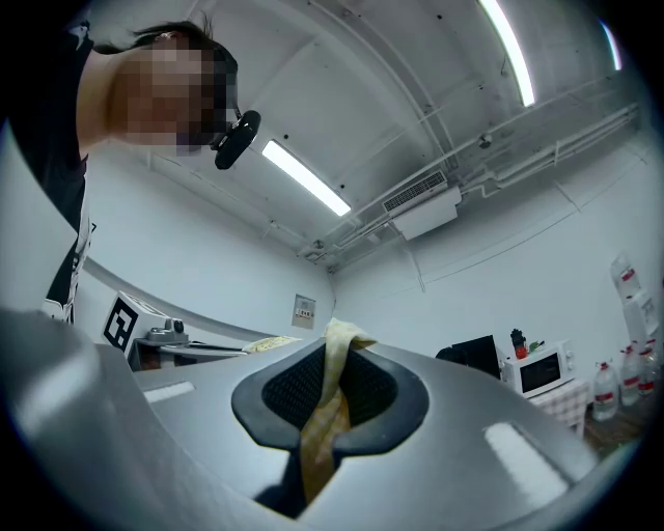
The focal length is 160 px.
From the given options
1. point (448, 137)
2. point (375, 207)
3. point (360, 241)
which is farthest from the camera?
point (360, 241)

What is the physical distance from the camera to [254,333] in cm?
209.0

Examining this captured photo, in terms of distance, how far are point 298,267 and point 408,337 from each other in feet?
7.330

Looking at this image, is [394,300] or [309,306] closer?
[394,300]

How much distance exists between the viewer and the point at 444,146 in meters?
1.611

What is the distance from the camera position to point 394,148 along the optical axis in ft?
5.774

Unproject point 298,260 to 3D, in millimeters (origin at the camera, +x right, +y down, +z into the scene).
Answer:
(-717, -55, 3058)

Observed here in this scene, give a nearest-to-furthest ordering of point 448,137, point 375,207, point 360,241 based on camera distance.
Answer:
point 448,137 < point 375,207 < point 360,241

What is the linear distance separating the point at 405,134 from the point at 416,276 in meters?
1.997

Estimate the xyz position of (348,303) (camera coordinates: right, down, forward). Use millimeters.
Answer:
(263, 773, 2987)

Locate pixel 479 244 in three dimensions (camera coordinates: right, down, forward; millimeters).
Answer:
(1986, -265, 1688)

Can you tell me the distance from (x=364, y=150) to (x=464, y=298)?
91.45 inches

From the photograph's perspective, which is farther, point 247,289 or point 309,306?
point 309,306

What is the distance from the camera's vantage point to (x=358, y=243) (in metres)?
3.291

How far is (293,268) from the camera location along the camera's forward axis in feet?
9.521

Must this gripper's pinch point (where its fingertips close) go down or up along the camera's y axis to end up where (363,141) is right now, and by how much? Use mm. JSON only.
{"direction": "up", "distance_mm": 1646}

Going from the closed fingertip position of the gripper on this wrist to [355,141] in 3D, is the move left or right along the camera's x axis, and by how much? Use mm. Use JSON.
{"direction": "right", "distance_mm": 278}

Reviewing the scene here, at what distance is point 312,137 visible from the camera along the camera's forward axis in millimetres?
1696

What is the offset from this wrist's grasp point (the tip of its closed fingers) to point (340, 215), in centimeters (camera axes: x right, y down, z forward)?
(8.9, -68.1, 187.6)

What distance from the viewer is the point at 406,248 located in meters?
2.462

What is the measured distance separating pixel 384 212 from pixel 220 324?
3112 mm

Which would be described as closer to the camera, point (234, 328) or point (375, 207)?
point (234, 328)

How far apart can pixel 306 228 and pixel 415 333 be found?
247.2 centimetres

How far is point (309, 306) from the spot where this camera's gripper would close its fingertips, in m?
2.863

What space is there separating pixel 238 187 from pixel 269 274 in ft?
4.876

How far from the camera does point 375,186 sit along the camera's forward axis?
225.6cm

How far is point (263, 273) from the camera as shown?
95.42 inches
